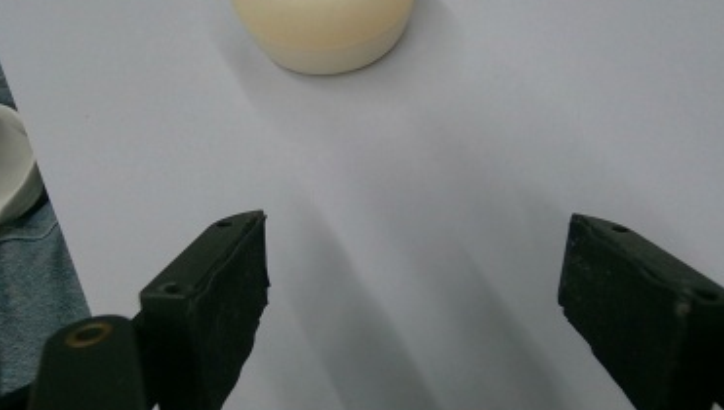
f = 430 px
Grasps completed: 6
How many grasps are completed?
6 grasps are completed.

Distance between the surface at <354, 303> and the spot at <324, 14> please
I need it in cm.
9 cm

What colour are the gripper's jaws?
The gripper's jaws are black.

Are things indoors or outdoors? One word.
Indoors

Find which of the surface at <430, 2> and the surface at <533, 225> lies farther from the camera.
the surface at <430, 2>

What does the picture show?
An open gripper is over a plain pale surface, with a rounded cream object at the top edge and some blue fabric and a white rounded object at the left.

